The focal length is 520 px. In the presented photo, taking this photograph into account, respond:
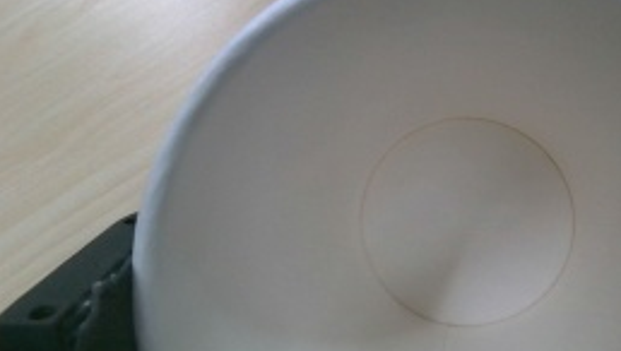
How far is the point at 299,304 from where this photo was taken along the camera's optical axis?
0.097 m

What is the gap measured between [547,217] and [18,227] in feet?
0.755

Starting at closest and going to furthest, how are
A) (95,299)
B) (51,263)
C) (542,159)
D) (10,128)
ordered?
(95,299), (542,159), (51,263), (10,128)

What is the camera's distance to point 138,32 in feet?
1.005

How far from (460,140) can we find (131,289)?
0.067 m

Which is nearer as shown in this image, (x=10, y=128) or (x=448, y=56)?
(x=448, y=56)

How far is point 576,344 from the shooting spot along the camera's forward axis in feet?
0.291

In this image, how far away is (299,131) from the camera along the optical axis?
0.285 feet

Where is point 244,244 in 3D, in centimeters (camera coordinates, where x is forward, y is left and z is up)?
(8.9, 1.1, -1.1)

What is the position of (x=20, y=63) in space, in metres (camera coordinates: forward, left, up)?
(0.301, 0.153, 0.060)

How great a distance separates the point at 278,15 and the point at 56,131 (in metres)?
0.239

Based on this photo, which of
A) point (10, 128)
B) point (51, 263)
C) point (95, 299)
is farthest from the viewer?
point (10, 128)

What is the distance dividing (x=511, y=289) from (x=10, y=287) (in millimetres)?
210

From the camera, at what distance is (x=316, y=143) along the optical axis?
9.1 centimetres

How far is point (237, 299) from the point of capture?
8.8cm

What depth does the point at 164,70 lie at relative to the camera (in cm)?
28.9

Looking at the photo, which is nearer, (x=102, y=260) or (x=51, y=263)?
(x=102, y=260)

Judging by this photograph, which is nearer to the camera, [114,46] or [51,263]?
[51,263]

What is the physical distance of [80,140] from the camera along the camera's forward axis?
270 millimetres

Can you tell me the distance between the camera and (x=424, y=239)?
0.372 ft

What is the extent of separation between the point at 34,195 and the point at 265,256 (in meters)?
0.202

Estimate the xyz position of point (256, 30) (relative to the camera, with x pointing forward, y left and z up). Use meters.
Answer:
(0.069, 0.007, 0.019)

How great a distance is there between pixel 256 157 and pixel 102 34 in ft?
0.850
